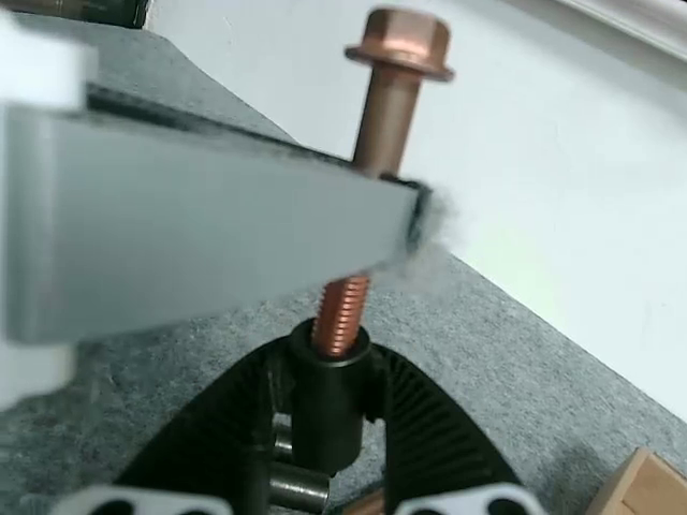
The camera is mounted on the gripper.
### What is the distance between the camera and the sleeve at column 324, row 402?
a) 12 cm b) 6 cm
a)

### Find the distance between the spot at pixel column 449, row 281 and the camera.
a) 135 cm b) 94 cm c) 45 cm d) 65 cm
c)

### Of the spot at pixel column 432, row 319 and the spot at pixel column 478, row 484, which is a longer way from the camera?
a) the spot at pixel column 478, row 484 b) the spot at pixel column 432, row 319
b)

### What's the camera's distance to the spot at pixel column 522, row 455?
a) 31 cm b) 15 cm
a)

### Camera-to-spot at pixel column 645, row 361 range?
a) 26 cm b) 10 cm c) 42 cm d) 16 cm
c)

